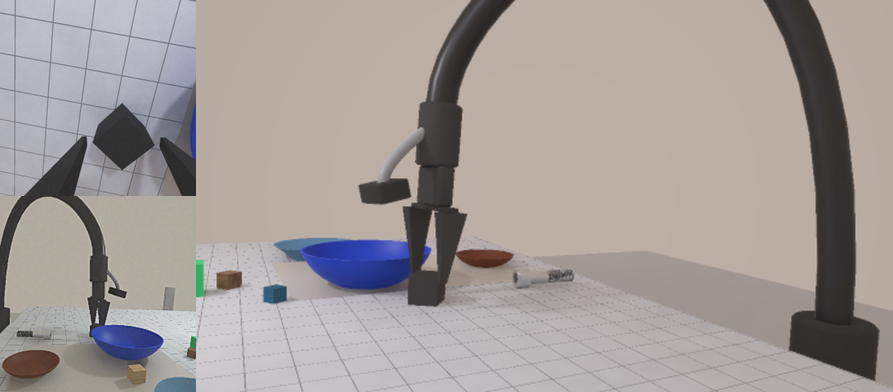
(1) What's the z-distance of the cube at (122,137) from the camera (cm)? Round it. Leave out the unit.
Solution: 10
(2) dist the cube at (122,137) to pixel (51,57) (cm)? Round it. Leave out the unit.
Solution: 11
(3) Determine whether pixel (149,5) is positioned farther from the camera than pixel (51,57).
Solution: No.
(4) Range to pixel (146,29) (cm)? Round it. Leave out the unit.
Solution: 11
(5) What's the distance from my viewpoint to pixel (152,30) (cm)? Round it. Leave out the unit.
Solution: 11
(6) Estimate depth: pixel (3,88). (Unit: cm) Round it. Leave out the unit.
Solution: 15
